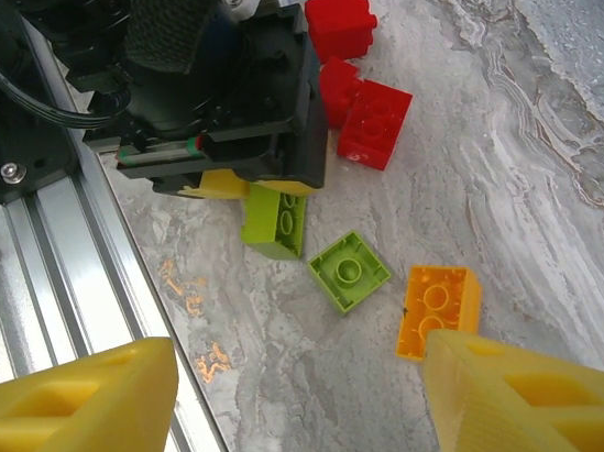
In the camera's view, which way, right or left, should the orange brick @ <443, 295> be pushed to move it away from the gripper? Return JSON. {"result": "right"}
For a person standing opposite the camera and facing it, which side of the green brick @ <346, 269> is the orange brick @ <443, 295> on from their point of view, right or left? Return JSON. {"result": "left"}
